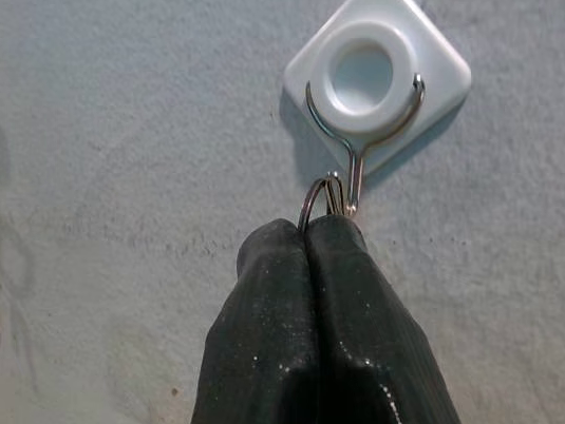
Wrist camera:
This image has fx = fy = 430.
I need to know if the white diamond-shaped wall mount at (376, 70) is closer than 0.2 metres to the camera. yes
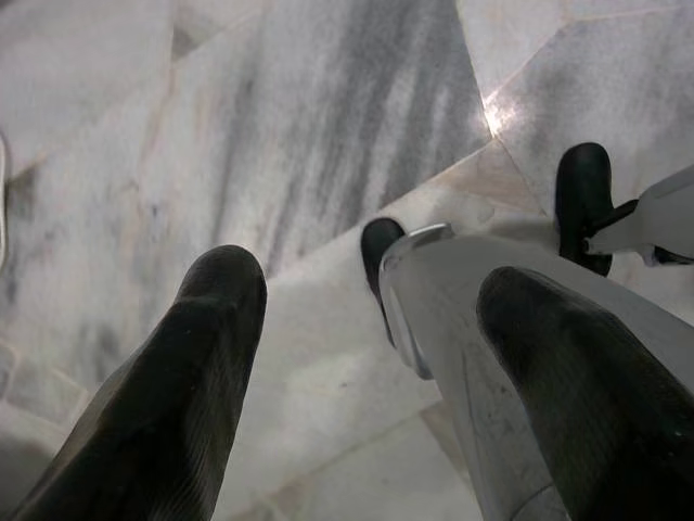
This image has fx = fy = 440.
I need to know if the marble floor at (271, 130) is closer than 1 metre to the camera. yes
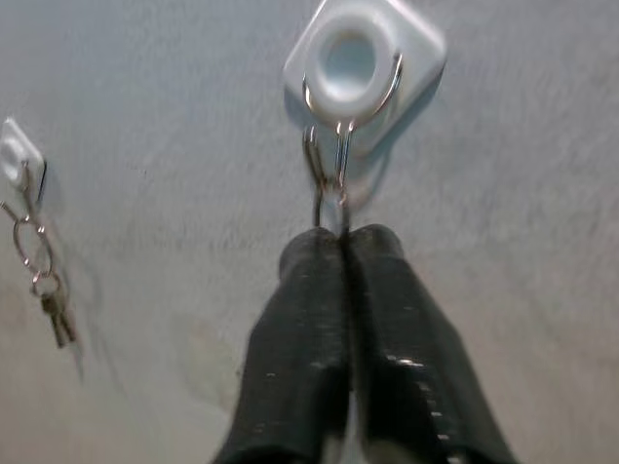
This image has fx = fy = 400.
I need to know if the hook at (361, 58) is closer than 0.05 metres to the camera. no
